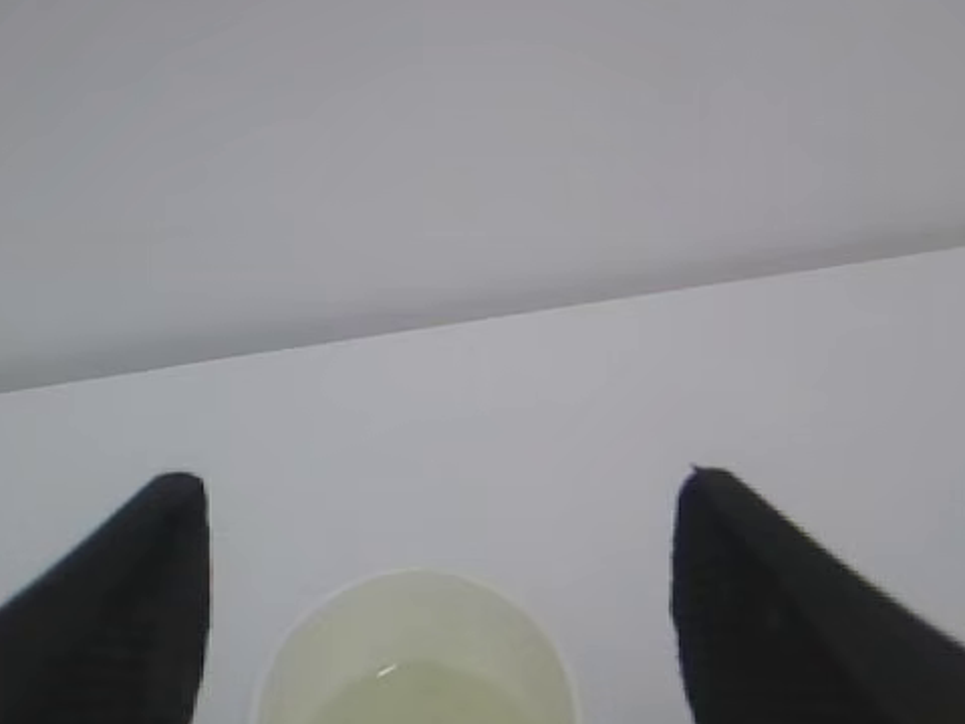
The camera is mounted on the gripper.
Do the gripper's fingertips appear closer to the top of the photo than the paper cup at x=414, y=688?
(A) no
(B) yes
B
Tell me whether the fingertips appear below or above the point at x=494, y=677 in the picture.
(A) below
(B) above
B
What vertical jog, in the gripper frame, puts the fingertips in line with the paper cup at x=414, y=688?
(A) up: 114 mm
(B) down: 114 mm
B
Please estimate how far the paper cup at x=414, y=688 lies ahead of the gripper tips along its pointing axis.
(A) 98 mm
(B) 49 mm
A
